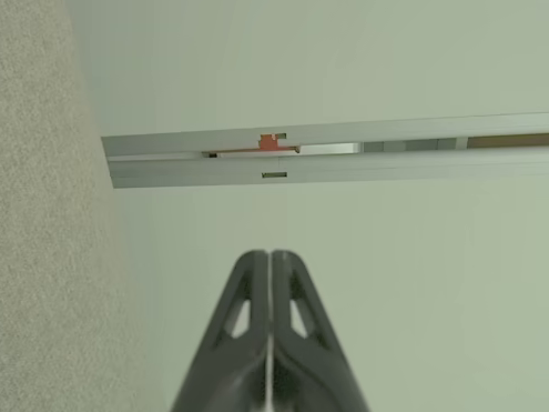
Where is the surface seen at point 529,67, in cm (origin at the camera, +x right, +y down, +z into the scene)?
(32.0, -17.5, 69.9)

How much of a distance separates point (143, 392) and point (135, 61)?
0.420 metres

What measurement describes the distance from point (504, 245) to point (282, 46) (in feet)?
1.445

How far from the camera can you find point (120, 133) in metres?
0.734

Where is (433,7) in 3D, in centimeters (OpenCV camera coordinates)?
(18.9, -23.8, 66.6)

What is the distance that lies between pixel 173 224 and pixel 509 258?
50.7 cm

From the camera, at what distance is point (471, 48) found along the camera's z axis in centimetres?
68.8

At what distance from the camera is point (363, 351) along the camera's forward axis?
899 millimetres

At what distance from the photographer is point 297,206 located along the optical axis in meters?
0.778

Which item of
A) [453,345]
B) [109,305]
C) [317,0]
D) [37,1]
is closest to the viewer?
[37,1]

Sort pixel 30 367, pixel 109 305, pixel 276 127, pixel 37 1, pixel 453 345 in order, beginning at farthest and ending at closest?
pixel 453 345, pixel 276 127, pixel 109 305, pixel 37 1, pixel 30 367

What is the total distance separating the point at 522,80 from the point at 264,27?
0.335 metres

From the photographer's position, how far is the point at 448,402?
95.4 cm

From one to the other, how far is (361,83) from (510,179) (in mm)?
256

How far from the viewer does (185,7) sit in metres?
0.662

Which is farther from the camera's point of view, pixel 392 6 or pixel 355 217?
pixel 355 217

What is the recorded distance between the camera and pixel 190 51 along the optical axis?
2.250 ft

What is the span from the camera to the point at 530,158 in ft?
2.477

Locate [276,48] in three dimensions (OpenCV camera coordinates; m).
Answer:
(0.002, -0.197, 0.685)

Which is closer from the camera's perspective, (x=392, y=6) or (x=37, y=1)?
(x=37, y=1)

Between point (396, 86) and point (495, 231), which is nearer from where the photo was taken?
point (396, 86)

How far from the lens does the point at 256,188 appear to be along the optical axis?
764 mm

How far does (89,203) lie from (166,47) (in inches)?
14.49
